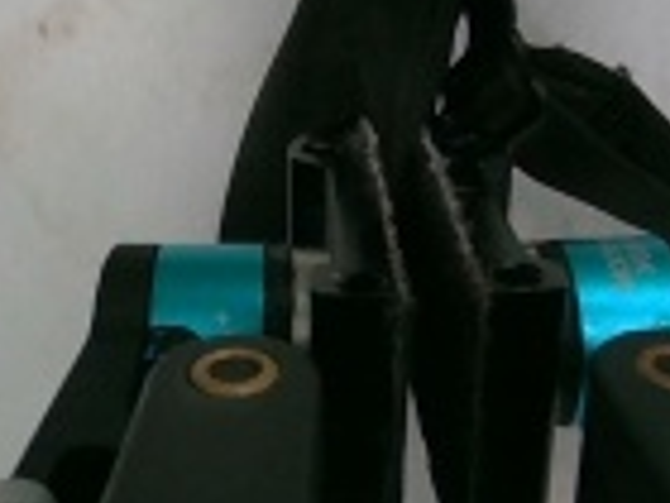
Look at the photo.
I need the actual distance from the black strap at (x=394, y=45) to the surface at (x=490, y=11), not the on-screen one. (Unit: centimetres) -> approximately 1.3 cm
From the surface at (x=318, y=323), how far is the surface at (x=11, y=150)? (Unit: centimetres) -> approximately 8.4 cm
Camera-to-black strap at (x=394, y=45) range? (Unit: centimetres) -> approximately 10.3 cm
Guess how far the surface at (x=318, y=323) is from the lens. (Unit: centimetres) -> approximately 8.1 cm
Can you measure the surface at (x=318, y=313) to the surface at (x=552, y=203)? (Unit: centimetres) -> approximately 5.4 cm
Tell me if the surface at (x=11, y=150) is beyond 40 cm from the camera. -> no
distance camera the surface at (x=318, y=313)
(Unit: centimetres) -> approximately 8.1 cm
